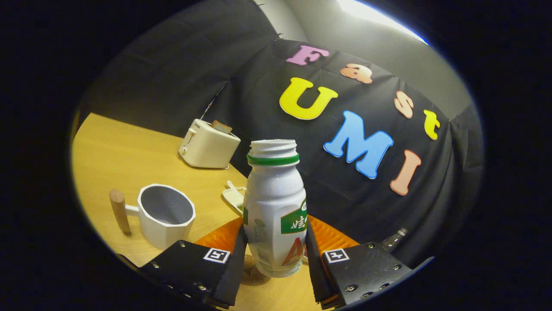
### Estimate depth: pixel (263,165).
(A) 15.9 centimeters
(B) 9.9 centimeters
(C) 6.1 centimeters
B

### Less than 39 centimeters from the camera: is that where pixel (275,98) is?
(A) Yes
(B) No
B

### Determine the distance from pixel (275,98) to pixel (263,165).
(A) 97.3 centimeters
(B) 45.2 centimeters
A

